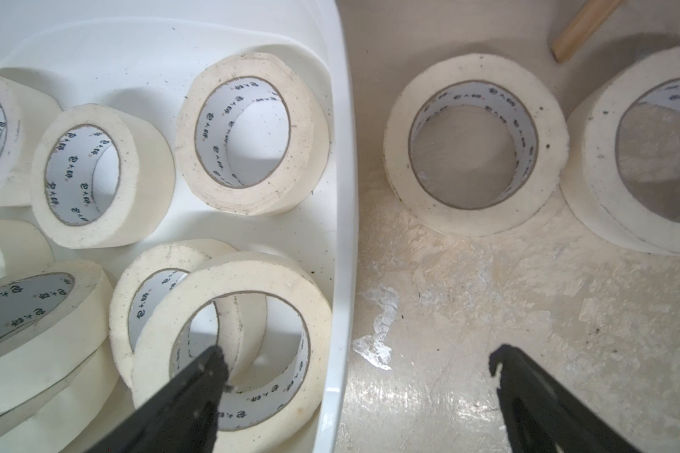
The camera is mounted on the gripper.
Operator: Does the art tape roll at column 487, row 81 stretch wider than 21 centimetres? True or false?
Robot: false
